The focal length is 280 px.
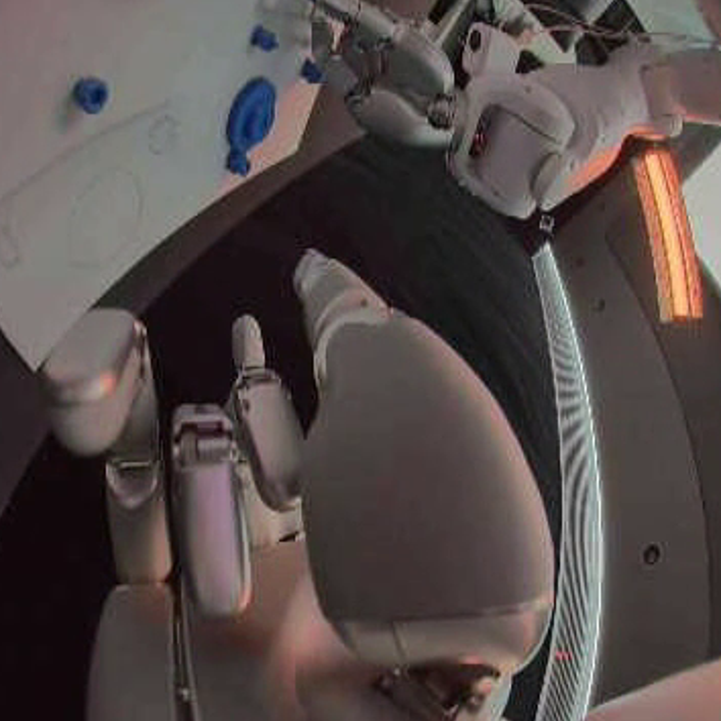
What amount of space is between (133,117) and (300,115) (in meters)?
0.251

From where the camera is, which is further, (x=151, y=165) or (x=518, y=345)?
(x=518, y=345)

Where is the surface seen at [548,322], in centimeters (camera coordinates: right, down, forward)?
(158.6, -26.5, 202.8)

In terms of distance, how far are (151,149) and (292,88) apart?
0.183 m

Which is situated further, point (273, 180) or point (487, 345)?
point (487, 345)

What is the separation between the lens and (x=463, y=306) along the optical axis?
1.275 m

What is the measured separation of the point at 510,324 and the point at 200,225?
1674 millimetres

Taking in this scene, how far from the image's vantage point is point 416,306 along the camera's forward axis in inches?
41.47

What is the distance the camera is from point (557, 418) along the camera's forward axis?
1.474 m

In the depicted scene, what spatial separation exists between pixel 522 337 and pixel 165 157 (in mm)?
1846

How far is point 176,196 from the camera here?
185 mm

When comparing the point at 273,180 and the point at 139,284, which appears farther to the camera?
the point at 273,180

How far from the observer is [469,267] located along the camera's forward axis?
4.961 ft

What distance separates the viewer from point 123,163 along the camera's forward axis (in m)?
0.113

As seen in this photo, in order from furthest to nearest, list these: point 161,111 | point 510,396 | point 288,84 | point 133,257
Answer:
point 510,396
point 288,84
point 133,257
point 161,111

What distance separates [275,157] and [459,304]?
1097mm

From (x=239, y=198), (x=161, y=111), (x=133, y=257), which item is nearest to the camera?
(x=161, y=111)

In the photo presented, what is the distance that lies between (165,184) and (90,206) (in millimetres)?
71

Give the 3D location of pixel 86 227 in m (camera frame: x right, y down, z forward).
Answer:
(-0.167, -0.072, 0.108)

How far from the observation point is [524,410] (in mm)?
1248

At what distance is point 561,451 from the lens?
1340mm

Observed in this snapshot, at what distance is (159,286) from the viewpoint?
244mm

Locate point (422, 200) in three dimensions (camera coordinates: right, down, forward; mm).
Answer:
(386, -762, 1537)
